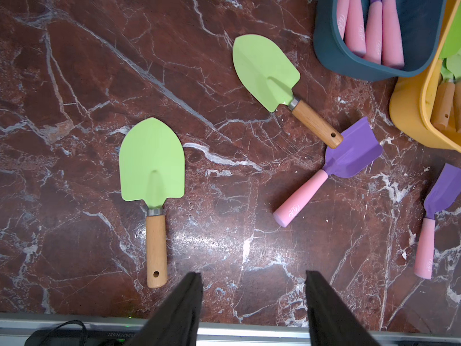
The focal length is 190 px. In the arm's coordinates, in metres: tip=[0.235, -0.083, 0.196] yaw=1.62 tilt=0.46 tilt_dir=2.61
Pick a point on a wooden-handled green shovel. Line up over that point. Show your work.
Wooden-handled green shovel: pixel (151, 152)
Where the gripper would land: (218, 197)
Gap right in the image ≈ -0.083 m
Gap up in the image ≈ 0.060 m
Image right, in the arm's axes = (cos(yaw), sin(yaw)) = (cos(1.62), sin(1.62)) = (-0.049, 0.999)
Image up, in the arm's axes = (-sin(yaw), cos(yaw)) = (-0.999, -0.049)
Move = gap right × image right + gap up × image up = -0.083 × (-0.049, 0.999) + 0.060 × (-0.999, -0.049) = (-0.056, -0.086) m
Goal = tip + move = (0.235, -0.083) + (-0.056, -0.086) = (0.179, -0.169) m
Length of the move = √((-0.056)² + (-0.086)²) = 0.103 m
Lined up before moving (within 0.02 m)? 0.103 ≥ 0.02, so no
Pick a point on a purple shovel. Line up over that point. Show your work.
Purple shovel: pixel (358, 150)
Where the gripper would land: (218, 197)
Gap right in the image ≈ 0.223 m
Gap up in the image ≈ 0.062 m
Image right, in the arm's axes = (cos(yaw), sin(yaw)) = (cos(1.62), sin(1.62)) = (-0.049, 0.999)
Image up, in the arm's axes = (-sin(yaw), cos(yaw)) = (-0.999, -0.049)
Move = gap right × image right + gap up × image up = 0.223 × (-0.049, 0.999) + 0.062 × (-0.999, -0.049) = (-0.073, 0.220) m
Goal = tip + move = (0.235, -0.083) + (-0.073, 0.220) = (0.162, 0.137) m
Length of the move = √((-0.073)² + 0.220²) = 0.232 m
Lined up before moving (within 0.02 m)? 0.232 ≥ 0.02, so no
